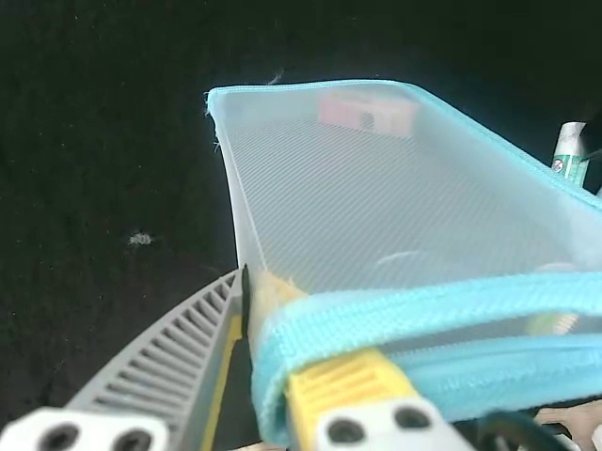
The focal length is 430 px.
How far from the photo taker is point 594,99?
0.293 m

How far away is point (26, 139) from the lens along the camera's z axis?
10.89 inches

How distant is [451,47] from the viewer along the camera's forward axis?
0.290 m

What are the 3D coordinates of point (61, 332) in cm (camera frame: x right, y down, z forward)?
(-14.6, 7.2, 27.5)

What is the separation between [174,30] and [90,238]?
0.146 metres

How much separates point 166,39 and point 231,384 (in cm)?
22.7

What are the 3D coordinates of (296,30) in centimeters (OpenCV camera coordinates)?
(0.5, -12.6, 28.5)

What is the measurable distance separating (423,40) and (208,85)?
5.79 inches

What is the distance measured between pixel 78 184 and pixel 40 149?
3.3cm

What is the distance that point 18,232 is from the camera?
275mm

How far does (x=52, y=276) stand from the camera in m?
0.276

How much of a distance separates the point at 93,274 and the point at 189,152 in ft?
0.328

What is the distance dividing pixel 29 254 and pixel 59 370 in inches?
3.03

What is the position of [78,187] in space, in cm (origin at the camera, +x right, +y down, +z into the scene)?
(-13.6, -2.1, 27.7)

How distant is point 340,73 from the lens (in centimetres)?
28.6

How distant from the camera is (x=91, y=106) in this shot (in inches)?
10.97

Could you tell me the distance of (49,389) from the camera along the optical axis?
10.77 inches

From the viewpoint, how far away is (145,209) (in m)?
0.279
